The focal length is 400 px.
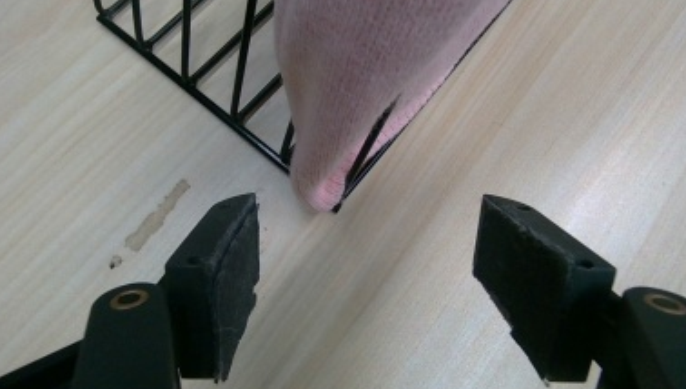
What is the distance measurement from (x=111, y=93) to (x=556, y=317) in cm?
21.2

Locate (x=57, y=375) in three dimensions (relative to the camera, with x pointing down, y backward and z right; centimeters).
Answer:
(2.8, -5.9, -4.4)

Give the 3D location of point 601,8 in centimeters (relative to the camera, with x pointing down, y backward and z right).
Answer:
(-10.3, -22.0, 14.3)

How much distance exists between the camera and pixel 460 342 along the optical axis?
172mm

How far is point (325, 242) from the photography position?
0.594 ft

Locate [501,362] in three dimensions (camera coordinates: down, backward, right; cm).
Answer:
(7.3, -17.0, 6.9)

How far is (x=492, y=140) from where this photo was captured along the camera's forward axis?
0.197 m

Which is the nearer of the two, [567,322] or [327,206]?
[567,322]

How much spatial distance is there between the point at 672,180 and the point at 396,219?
0.138 metres

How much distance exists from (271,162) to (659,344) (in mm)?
159

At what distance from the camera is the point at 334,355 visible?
16.9 cm

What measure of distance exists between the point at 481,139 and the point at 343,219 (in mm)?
80

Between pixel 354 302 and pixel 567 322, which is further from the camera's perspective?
pixel 354 302

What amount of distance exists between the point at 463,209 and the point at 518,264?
4.10 inches

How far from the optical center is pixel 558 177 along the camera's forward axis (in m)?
0.194

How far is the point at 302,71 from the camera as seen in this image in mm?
103

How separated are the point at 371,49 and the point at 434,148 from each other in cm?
12.0

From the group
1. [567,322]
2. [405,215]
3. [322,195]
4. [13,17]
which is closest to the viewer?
[567,322]

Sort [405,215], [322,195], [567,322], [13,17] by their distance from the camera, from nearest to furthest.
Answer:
[567,322] → [322,195] → [405,215] → [13,17]

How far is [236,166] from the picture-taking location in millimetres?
189

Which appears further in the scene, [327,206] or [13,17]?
[13,17]

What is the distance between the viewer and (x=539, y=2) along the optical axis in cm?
22.0

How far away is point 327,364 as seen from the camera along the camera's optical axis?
168mm
